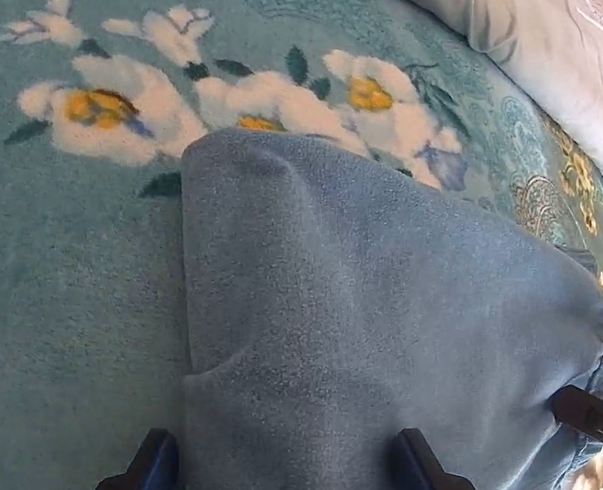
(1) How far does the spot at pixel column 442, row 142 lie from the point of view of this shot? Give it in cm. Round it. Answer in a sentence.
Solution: From the viewpoint of this photo, the spot at pixel column 442, row 142 is 24 centimeters away.
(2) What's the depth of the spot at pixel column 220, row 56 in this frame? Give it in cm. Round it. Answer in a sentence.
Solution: The distance between the lens and the spot at pixel column 220, row 56 is 17 centimeters.
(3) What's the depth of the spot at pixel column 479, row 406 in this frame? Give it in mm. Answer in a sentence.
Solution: The z-distance from the camera to the spot at pixel column 479, row 406 is 145 millimeters.
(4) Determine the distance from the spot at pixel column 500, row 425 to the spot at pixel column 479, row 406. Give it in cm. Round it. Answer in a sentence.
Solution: Measured in 3D, the distance from the spot at pixel column 500, row 425 to the spot at pixel column 479, row 406 is 2 centimeters.
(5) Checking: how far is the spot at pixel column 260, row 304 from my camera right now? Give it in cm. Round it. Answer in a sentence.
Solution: The spot at pixel column 260, row 304 appears at a camera distance of 11 centimeters.
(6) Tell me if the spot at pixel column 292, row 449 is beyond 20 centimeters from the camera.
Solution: Nope.
